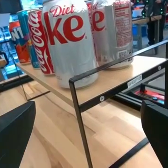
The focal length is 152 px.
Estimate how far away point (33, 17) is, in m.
0.257
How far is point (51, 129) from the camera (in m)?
0.385
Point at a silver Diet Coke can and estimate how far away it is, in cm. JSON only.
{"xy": [69, 42], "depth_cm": 20.6}
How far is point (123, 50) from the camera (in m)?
0.248
